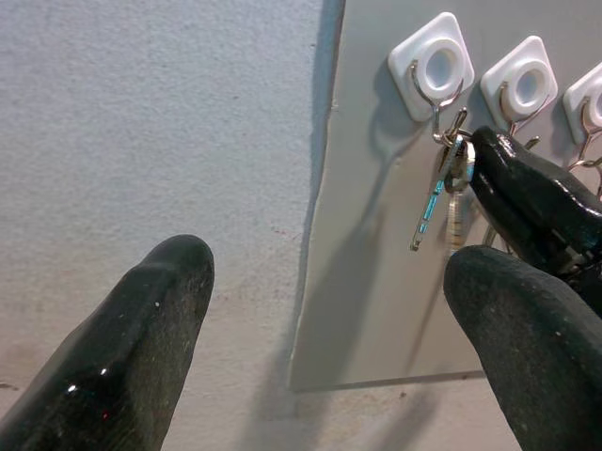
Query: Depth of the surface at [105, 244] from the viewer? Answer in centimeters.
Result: Around 18.9 centimeters
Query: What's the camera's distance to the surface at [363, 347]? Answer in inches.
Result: Around 10.1 inches
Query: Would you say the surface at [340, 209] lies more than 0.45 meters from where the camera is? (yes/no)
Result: No
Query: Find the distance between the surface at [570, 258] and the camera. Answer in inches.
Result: Around 5.4 inches
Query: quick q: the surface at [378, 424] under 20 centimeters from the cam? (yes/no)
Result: No
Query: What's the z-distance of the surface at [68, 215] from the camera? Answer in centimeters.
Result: Around 17.9 centimeters
